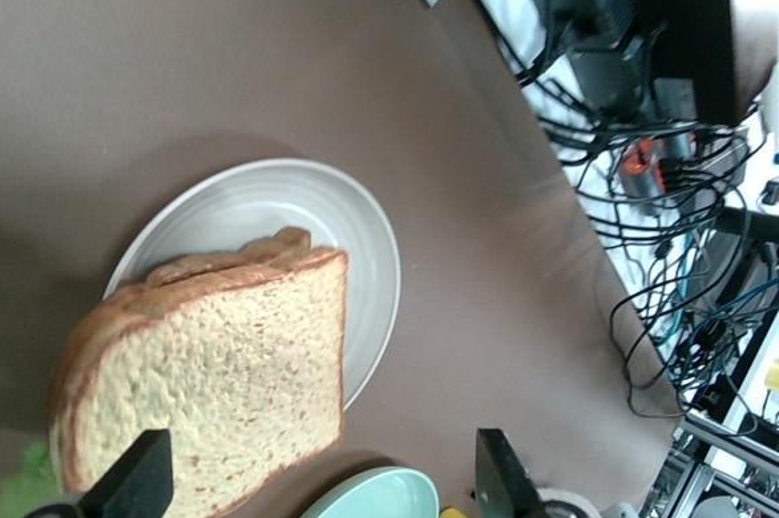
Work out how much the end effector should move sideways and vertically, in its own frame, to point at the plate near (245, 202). Left 5.5 cm, up 7.5 cm.
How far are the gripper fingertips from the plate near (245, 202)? 16.6 cm.
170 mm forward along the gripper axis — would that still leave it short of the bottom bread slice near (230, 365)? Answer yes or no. No.
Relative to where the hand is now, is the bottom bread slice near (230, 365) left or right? Left.
